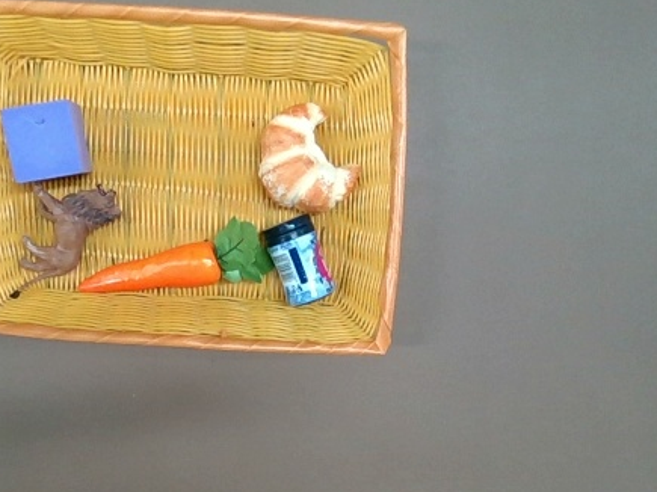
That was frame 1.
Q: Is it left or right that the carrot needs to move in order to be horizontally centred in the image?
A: right
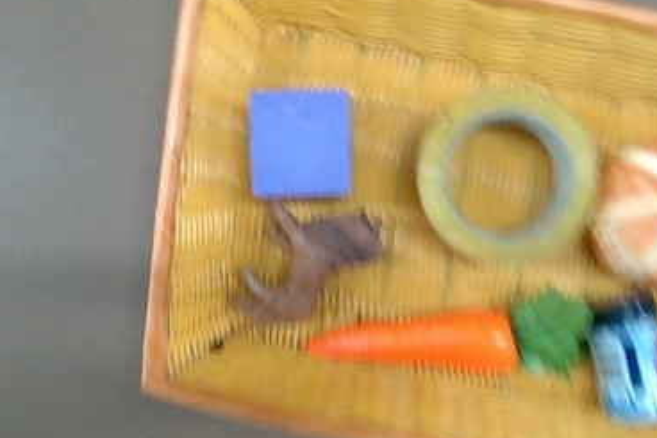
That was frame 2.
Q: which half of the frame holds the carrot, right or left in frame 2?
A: right
